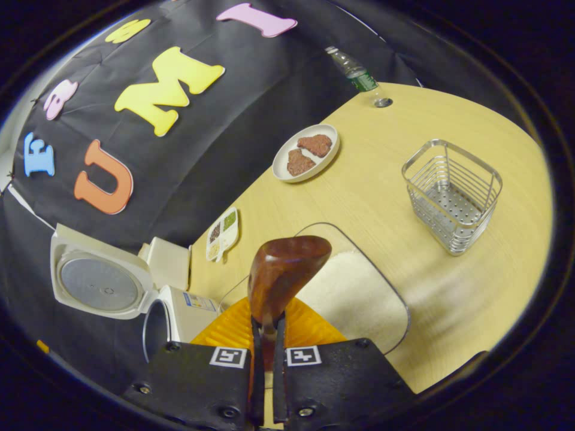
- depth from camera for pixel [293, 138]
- approx. 0.544 meters
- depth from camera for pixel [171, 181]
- approx. 0.621 meters
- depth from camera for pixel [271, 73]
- approx. 0.490 meters
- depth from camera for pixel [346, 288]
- approx. 0.245 meters
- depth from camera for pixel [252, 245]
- approx. 0.455 meters
